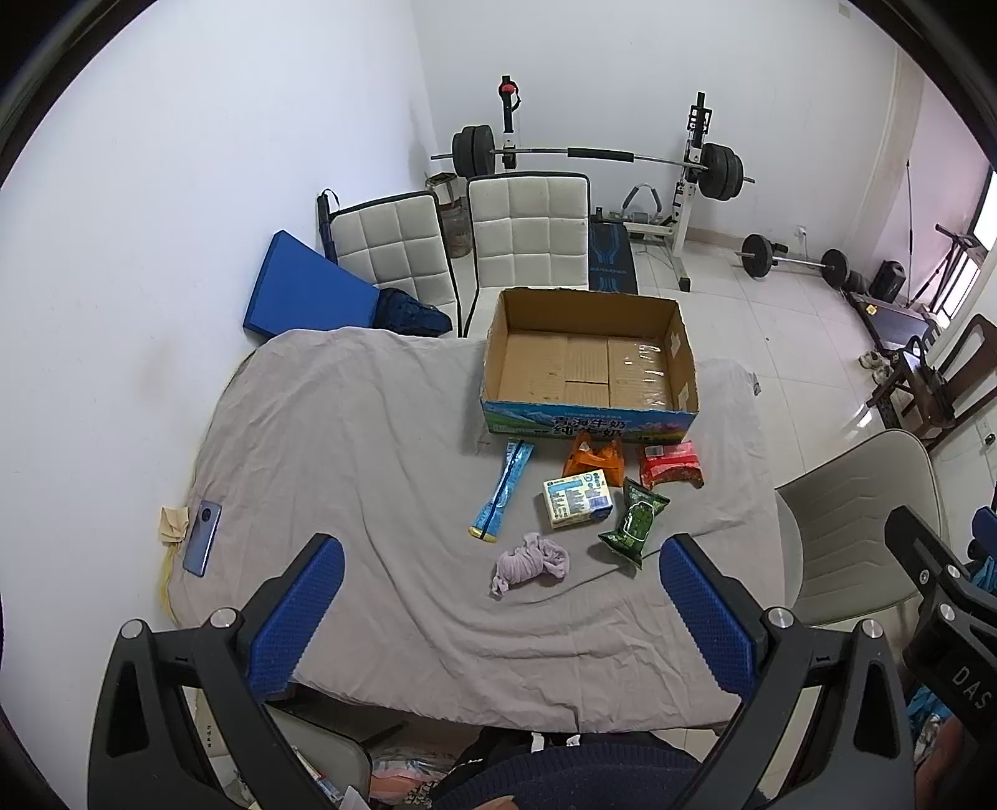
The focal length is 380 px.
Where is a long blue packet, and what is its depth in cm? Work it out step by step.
Position in the image: (501, 489)
Edges: (480, 539), (521, 441)
Size in pixels = sqrt((521 - 480)^2 + (539 - 441)^2) = 106 px
True size ≈ 16.5 cm
Distance = focal length * true size / size in pixels = 380 * 16.5 / 106 = 59.2 cm
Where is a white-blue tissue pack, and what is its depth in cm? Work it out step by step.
Position in the image: (576, 499)
Edges: (545, 506), (609, 492)
Size in pixels = sqrt((609 - 545)^2 + (506 - 492)^2) = 66 px
True size ≈ 9.4 cm
Distance = focal length * true size / size in pixels = 380 * 9.4 / 66 = 54.1 cm
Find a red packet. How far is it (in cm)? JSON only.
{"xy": [672, 464], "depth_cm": 55.5}
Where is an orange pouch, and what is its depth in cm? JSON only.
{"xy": [593, 457], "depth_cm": 56.0}
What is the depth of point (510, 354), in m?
0.721
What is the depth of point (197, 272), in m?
0.593
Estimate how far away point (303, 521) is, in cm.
57.0
